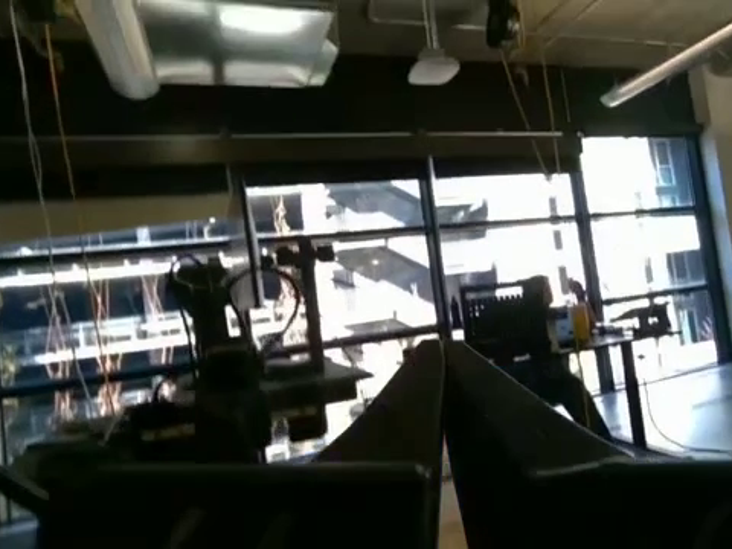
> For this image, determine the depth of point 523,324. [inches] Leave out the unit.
104.1
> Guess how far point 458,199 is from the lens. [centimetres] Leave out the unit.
394.7
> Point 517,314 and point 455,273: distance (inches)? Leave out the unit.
52.3
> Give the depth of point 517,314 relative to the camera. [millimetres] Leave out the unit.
2631
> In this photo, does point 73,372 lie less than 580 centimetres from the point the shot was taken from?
yes
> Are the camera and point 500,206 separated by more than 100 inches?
yes
